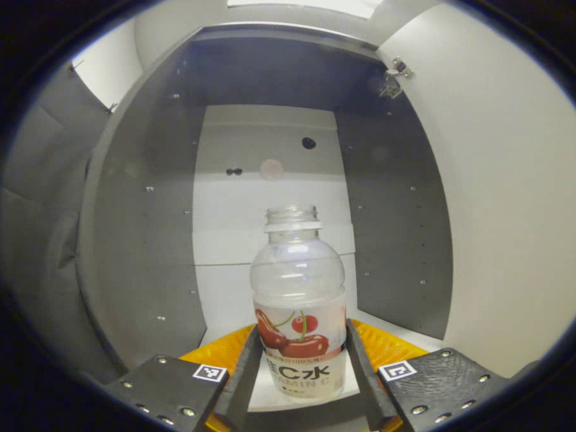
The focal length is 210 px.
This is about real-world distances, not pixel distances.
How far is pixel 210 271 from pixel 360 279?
0.336m

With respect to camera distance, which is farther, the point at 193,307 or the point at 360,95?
the point at 360,95

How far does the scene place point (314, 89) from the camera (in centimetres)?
41.0

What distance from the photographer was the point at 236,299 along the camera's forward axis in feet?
1.267

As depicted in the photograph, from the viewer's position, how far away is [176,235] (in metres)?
0.286

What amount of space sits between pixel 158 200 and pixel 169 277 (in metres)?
0.117

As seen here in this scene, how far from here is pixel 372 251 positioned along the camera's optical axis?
1.289ft

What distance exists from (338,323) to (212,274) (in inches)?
13.62

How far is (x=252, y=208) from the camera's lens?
1.411 ft

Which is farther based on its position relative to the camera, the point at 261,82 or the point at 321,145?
the point at 321,145

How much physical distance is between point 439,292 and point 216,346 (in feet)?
0.942

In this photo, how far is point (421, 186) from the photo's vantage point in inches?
9.97

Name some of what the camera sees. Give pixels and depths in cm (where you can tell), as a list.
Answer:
- white cabinet floor [273,398]
- grey-walled cabinet [147,239]: 18.3 cm

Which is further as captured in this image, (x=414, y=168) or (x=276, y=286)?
(x=414, y=168)

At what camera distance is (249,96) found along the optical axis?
442 mm

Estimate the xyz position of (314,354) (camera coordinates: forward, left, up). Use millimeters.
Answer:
(90, -13, -89)

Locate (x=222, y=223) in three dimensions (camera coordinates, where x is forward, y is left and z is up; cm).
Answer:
(41.0, 13.6, -1.8)

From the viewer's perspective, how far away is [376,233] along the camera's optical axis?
1.246 ft
